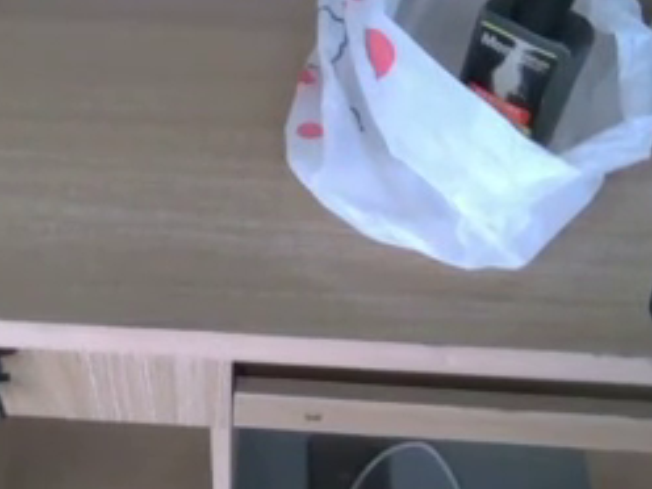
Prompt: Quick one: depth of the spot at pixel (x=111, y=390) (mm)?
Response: 546 mm

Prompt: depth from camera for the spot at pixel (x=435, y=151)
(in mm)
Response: 478 mm

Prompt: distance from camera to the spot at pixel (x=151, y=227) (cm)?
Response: 51.3 cm

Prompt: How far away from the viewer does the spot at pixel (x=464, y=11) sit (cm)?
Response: 65.5 cm

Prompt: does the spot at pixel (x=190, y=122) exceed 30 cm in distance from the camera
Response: yes

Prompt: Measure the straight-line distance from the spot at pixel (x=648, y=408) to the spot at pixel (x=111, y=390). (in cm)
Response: 35.0 cm

